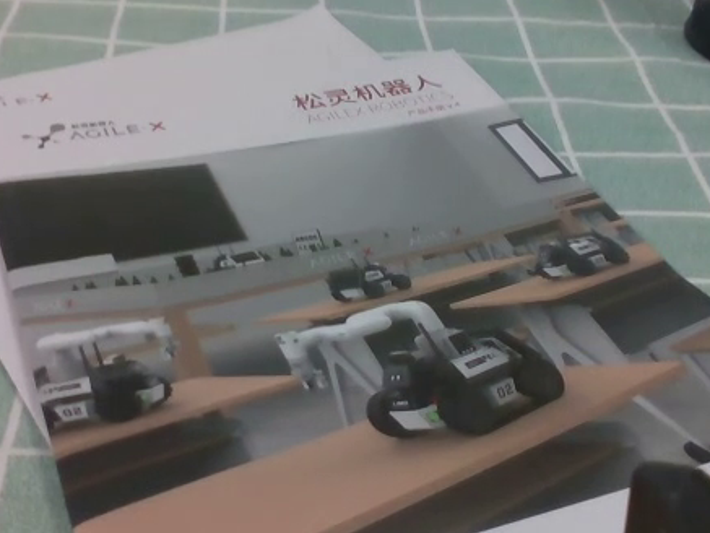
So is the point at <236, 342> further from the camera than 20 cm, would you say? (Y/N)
Y.
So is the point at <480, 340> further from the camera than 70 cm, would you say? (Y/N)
N.
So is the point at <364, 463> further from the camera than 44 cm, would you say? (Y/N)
N.
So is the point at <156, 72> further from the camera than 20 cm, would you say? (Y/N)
Y.
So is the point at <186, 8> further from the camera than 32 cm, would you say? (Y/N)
Y.
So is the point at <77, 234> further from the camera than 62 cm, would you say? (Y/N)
N.
